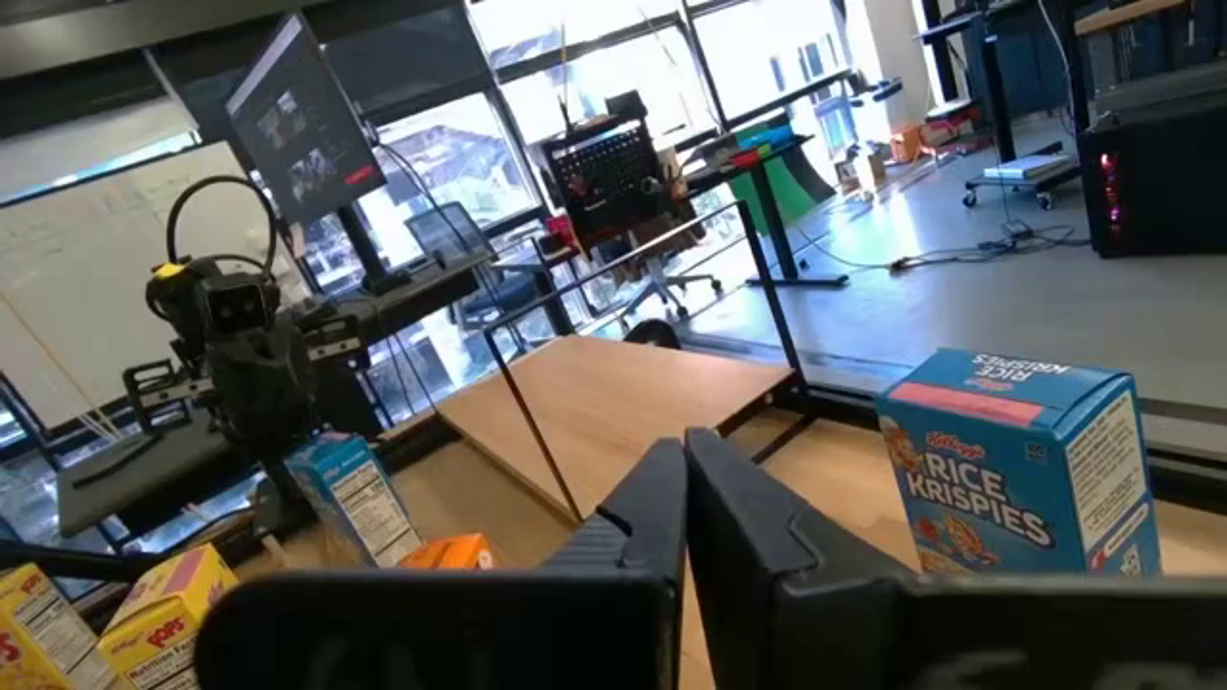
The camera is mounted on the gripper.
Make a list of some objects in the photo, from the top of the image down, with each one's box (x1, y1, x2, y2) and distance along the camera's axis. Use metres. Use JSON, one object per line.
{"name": "black computer monitor", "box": [226, 13, 385, 222], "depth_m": 1.491}
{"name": "black computer tower", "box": [1079, 82, 1227, 257], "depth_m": 2.218}
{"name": "orange box", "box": [891, 125, 924, 163], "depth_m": 4.710}
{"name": "black standing desk", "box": [684, 136, 849, 288], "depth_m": 2.923}
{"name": "whiteboard", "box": [0, 142, 305, 427], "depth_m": 2.408}
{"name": "blue Rice Krispies box", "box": [876, 349, 1160, 575], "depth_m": 0.212}
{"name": "yellow cereal box", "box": [98, 544, 238, 690], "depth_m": 0.319}
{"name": "yellow cereal box", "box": [0, 564, 115, 690], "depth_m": 0.482}

